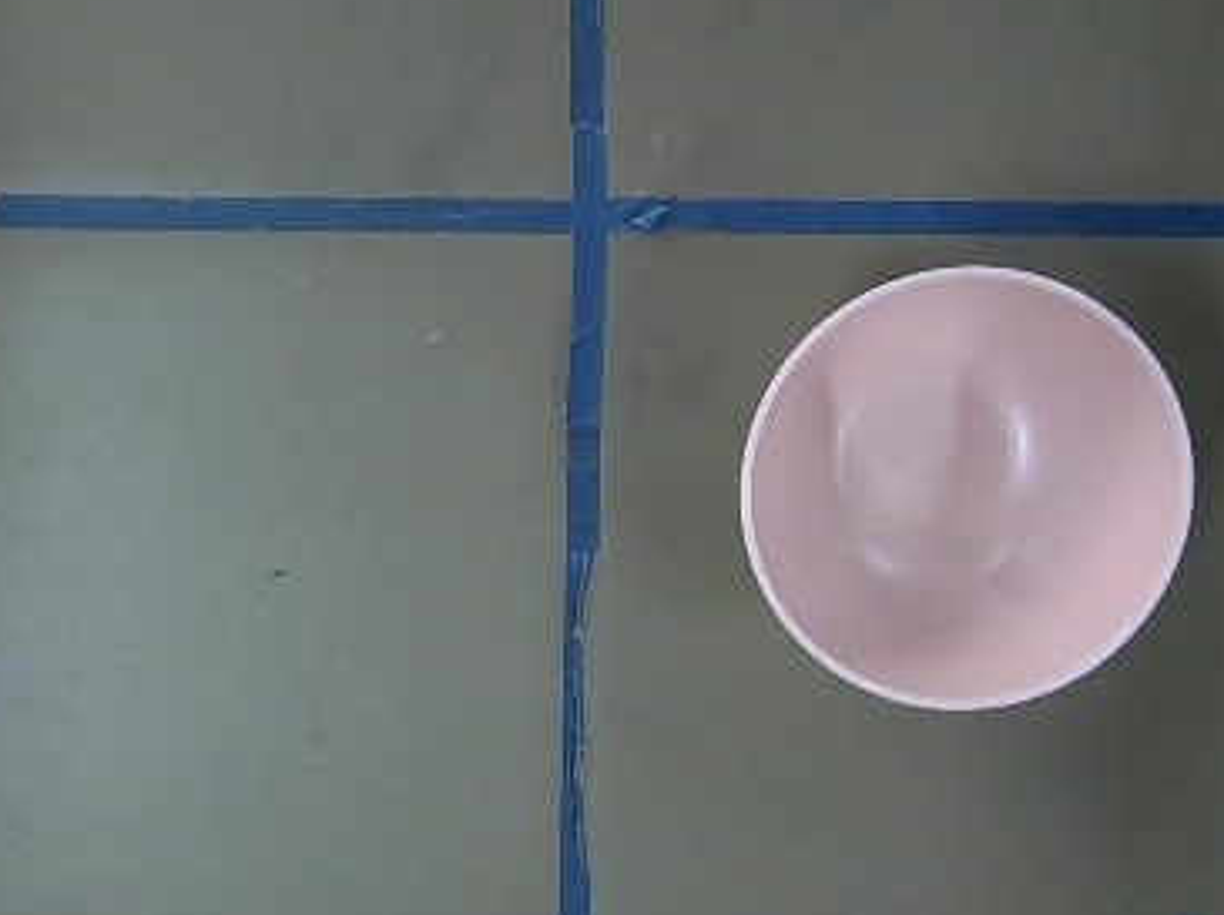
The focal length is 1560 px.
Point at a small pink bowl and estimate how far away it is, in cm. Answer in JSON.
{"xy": [967, 467], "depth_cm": 45.8}
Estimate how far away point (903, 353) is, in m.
0.448
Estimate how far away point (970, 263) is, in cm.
45.4
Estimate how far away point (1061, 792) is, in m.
0.477
